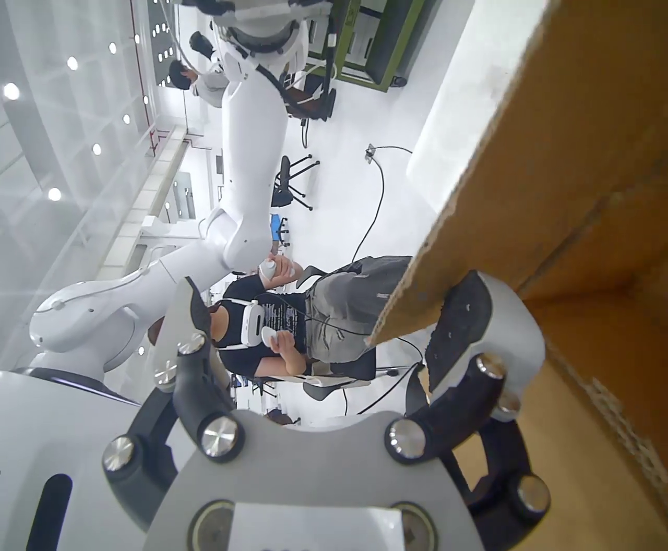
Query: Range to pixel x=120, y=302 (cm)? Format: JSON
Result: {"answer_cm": 38.0}
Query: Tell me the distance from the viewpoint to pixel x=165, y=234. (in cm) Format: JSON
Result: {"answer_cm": 477.7}
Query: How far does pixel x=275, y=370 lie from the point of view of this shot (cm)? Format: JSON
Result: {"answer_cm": 100.4}
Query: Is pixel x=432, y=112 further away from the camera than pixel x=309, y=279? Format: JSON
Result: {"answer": false}
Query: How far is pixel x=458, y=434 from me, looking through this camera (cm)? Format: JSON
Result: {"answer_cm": 5.7}
